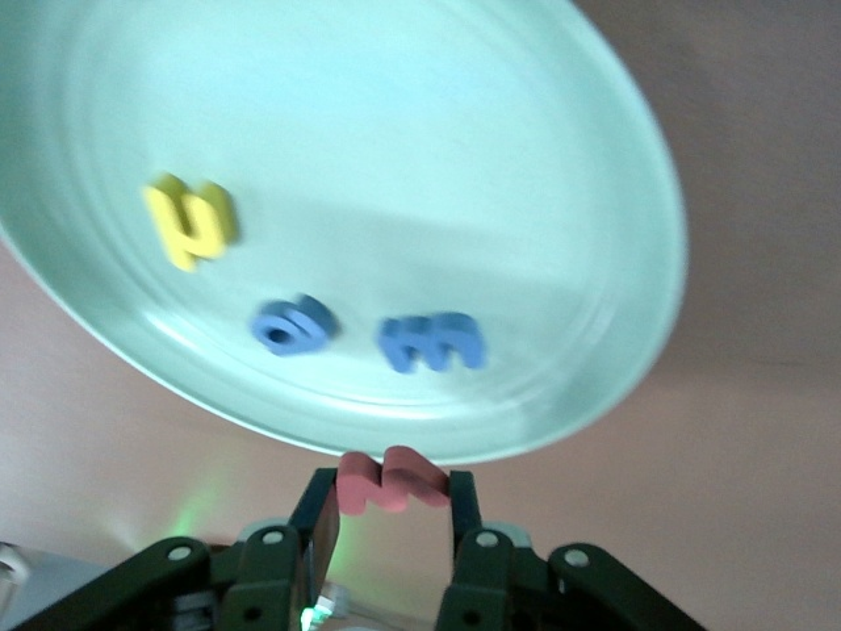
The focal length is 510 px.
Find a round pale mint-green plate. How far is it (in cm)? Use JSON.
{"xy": [418, 158], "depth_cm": 13.7}
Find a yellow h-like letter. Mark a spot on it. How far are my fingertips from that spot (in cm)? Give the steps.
Where the fingertips would meet: pixel (392, 513), depth ≈ 16.4 cm
Yellow h-like letter: pixel (197, 226), depth ≈ 16.3 cm
Ahead = object depth - fingertip depth = 16.3 - 16.4 = -0.1 cm
Right of the fingertips ≈ -6.2 cm
Down from the fingertips ≈ -9.3 cm
Straight-line distance = √(ahead² + right² + down²) = √((-0.1)² + (-6.2)² + (-9.3)²) = 11.2 cm
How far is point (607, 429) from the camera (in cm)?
22.3
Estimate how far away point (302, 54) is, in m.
0.12
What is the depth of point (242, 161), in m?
0.15
